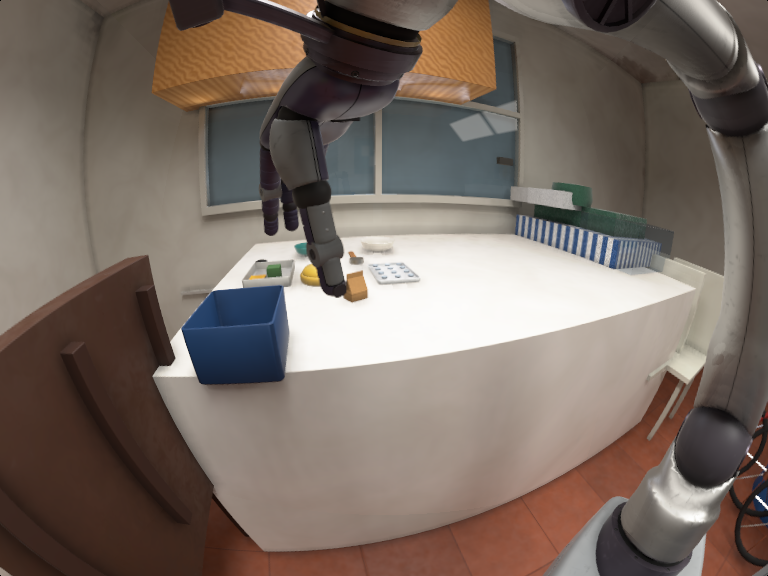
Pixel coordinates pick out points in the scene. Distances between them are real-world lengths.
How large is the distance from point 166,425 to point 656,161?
14.132 feet

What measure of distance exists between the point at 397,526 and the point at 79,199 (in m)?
2.642

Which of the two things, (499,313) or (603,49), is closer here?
(499,313)

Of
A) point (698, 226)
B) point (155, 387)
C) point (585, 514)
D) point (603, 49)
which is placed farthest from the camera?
point (698, 226)

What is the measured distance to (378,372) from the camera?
51.2 centimetres

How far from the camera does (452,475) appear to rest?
0.711 meters

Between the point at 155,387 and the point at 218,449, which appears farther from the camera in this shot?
the point at 218,449

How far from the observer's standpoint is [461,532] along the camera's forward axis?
831 millimetres

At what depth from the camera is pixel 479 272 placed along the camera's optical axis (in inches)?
40.49

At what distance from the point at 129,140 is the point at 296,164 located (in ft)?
6.966

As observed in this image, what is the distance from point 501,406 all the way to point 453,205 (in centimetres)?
152.1

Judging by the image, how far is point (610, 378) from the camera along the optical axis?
0.784 meters

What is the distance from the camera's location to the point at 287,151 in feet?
0.486

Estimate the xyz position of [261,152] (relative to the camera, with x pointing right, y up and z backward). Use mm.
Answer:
(-100, 110, -203)

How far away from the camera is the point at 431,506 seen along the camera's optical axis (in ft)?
2.512

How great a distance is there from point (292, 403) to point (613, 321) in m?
0.879

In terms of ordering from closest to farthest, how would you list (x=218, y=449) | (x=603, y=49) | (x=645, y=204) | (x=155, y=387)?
(x=155, y=387), (x=218, y=449), (x=603, y=49), (x=645, y=204)

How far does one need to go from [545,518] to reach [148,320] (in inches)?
59.34

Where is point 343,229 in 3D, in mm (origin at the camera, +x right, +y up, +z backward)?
(-253, 366, -1770)

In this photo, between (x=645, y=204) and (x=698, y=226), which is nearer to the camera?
(x=698, y=226)

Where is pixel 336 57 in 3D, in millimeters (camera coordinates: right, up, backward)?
(-22, 105, -102)

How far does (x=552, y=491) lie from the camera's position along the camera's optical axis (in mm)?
936

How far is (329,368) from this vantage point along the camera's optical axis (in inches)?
19.13
